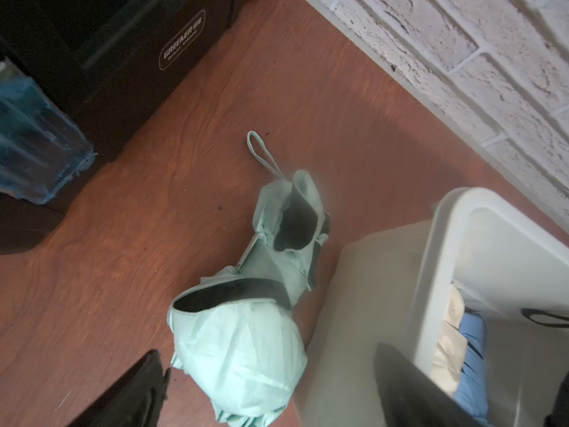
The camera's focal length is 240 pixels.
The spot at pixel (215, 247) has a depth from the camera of 234 millimetres.
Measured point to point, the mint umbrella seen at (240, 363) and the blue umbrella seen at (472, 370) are 276 millimetres apart.
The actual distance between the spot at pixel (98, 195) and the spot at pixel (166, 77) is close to 116 millimetres.
